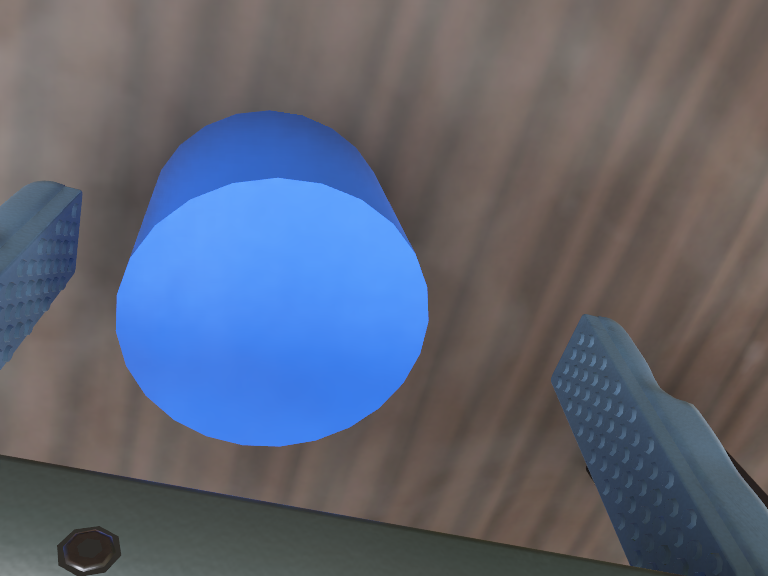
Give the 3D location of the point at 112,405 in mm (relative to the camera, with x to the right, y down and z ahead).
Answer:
(-77, 33, 193)

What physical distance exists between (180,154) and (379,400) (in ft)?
0.232

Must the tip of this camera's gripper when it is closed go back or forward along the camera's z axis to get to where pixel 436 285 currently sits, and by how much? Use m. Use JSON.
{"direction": "forward", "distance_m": 0.041}

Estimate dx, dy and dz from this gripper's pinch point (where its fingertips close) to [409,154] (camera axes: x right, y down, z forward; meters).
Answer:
(0.017, -0.035, 0.021)

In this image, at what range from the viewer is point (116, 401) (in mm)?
192

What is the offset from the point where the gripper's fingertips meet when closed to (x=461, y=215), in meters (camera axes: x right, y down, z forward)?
(0.031, -0.021, 0.032)

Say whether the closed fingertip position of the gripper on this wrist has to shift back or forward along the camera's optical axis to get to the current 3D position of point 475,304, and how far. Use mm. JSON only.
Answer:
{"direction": "forward", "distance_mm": 46}

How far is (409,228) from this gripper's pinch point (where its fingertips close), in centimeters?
3.9

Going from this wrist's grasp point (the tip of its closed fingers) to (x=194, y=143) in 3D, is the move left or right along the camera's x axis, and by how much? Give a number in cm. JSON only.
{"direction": "left", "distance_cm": 3.2}

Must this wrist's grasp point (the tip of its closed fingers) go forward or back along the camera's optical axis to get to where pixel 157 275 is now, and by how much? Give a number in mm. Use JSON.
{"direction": "back", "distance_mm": 29}

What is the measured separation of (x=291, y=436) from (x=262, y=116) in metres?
0.073

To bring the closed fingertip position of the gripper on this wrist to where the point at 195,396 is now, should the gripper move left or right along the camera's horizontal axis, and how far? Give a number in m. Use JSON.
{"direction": "left", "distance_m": 0.028}

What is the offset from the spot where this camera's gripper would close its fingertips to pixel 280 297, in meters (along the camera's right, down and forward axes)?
(-0.009, 0.001, -0.022)

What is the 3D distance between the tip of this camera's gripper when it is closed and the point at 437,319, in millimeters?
53

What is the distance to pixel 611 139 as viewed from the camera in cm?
18.2

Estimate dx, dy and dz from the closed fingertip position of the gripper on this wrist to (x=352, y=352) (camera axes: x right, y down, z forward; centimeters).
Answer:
(0.4, 1.2, -1.4)

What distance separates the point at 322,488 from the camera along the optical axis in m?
0.221

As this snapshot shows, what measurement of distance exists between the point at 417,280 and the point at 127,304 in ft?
0.179

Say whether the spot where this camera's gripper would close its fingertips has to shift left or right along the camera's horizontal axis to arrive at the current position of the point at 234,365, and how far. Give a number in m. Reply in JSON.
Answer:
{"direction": "left", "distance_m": 0.019}

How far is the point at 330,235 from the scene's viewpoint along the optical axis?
0.413 feet
